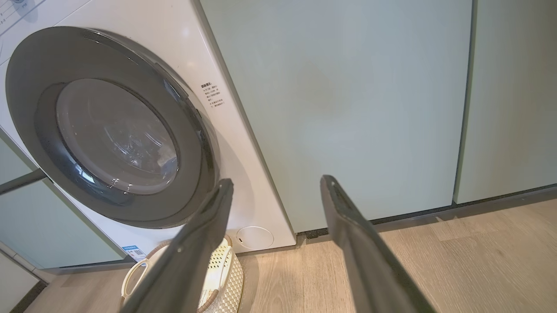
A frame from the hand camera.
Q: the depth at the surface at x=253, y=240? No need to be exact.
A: 63 centimetres or so.
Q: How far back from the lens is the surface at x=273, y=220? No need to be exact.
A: About 57 centimetres.
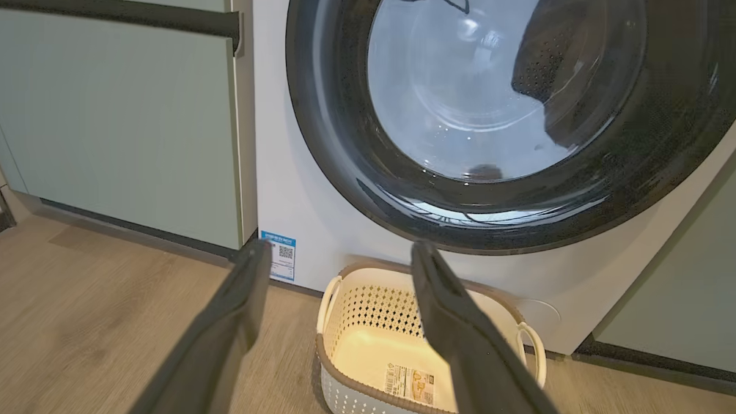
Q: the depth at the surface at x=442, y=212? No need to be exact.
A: 50 centimetres or so.
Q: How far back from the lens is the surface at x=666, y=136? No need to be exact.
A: About 39 centimetres.
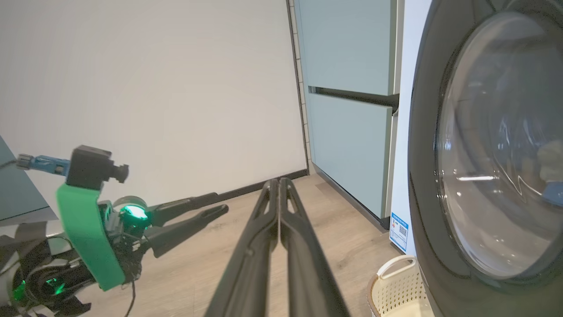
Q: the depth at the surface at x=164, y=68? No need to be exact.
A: 88 centimetres or so.
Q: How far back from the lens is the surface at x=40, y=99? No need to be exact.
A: About 81 centimetres.
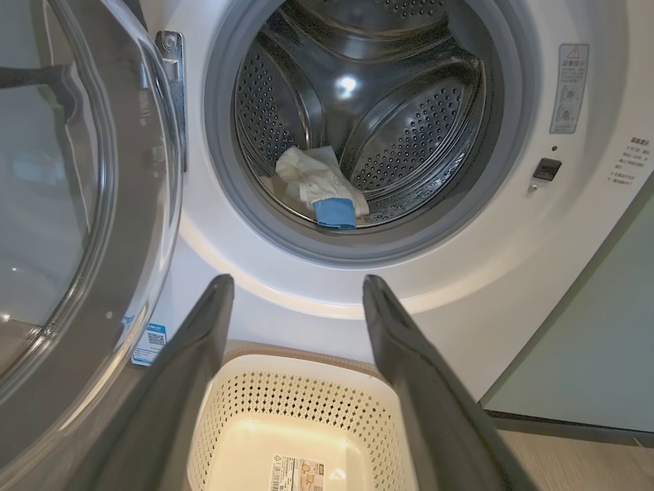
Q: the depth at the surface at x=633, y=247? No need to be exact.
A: 38 centimetres or so.
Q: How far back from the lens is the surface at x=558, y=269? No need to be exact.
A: About 40 centimetres.
